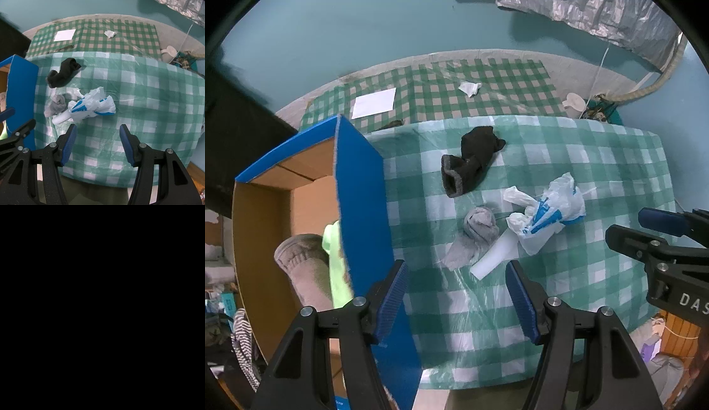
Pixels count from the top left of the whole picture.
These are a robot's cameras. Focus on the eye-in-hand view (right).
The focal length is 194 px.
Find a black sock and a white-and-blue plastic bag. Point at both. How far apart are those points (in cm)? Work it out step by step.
Black sock: pixel (471, 159), depth: about 19.9 cm
White-and-blue plastic bag: pixel (548, 213), depth: about 18.3 cm
Difference across the image: about 9.7 cm
Depth difference = 19.9 - 18.3 = 1.6 cm
Distance = sqrt(difference across the image^2 + depth difference^2) = sqrt(9.7^2 + 1.6^2) = 9.8 cm
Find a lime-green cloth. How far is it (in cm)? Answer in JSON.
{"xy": [335, 262], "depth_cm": 14.9}
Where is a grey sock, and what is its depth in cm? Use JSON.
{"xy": [473, 238], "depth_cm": 20.0}
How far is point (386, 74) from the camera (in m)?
0.622
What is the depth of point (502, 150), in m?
0.239
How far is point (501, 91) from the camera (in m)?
0.619
